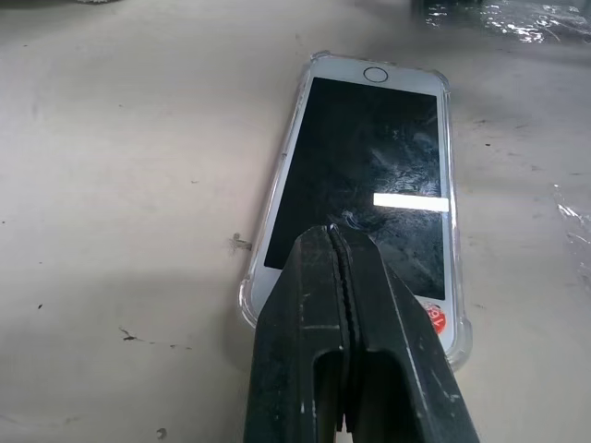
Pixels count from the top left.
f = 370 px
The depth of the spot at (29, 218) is 11.4 centimetres.
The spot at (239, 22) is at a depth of 18.5 centimetres.
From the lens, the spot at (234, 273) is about 10.7 centimetres away.
